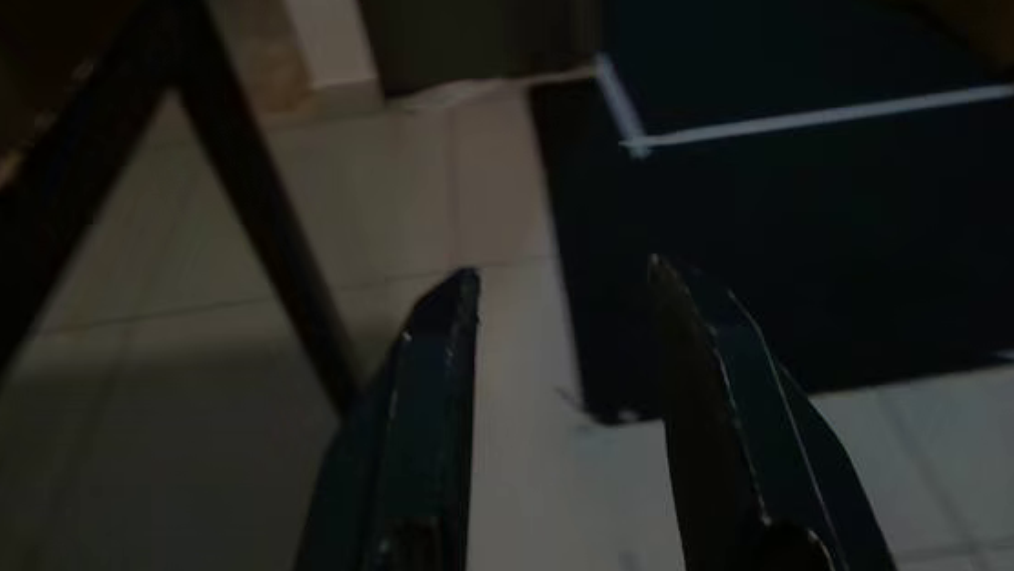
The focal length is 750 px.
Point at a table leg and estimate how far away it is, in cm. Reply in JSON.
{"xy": [206, 81], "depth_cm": 63.1}
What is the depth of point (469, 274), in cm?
10.6
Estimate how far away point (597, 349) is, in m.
1.064
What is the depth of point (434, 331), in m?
0.088
